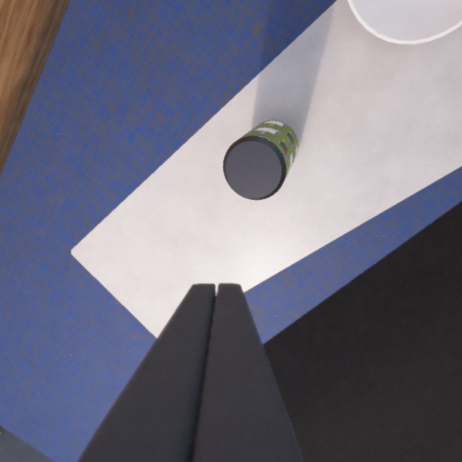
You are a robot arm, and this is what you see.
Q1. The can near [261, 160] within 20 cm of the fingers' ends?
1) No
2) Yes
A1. 1

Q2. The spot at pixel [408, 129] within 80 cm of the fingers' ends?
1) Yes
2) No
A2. 1

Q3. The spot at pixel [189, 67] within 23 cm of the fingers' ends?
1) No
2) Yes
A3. 1

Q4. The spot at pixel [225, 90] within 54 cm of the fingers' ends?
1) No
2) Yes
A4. 2

